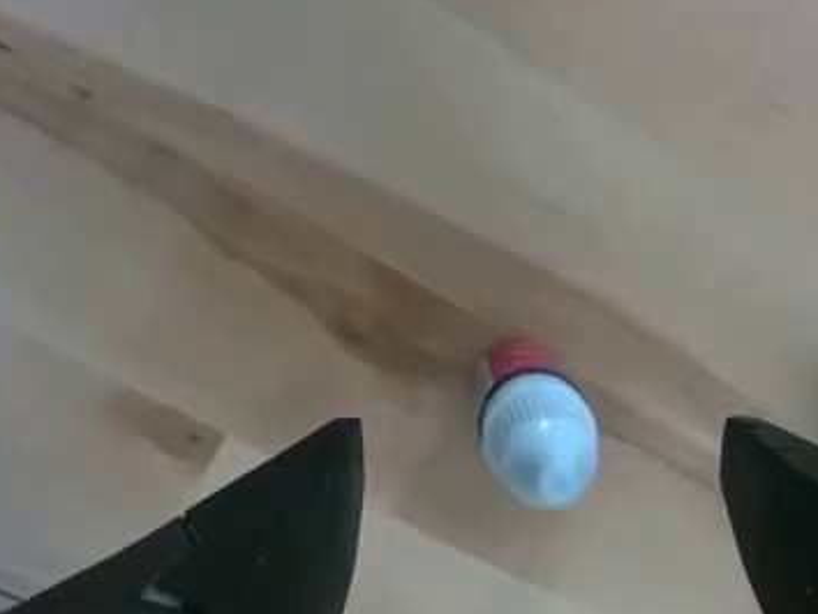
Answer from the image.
The distance from the gripper fingertips to the bottle located at (534,418) is what?
Answer:
0.007 meters
